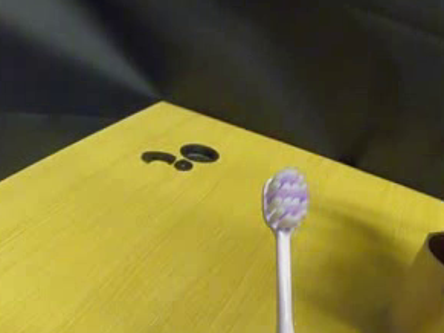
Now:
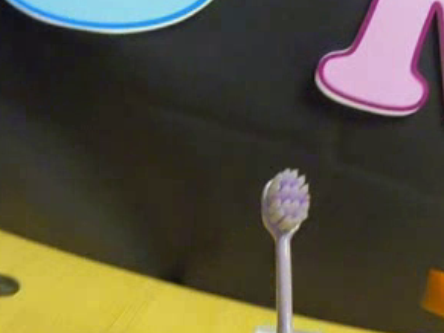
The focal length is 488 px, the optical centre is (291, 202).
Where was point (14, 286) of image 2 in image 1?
[213, 155]
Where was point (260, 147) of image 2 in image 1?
[443, 50]
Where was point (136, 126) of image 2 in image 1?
[340, 27]
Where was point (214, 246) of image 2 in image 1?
[393, 134]
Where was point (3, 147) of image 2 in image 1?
[212, 39]
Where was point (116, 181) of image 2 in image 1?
[315, 73]
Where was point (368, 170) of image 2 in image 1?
out of view
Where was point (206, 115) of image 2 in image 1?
[402, 23]
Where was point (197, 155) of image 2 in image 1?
[391, 55]
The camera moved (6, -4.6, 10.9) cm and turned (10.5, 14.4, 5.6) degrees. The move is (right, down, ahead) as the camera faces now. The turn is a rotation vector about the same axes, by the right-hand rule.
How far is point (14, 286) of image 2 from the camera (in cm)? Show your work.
In image 1: (213, 155)
Lens distortion: too large to triangulate
Estimated depth ≈ 49.0 cm
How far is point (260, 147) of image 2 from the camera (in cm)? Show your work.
In image 1: (443, 50)
Lens distortion: too large to triangulate
Estimated depth ≈ 51.8 cm
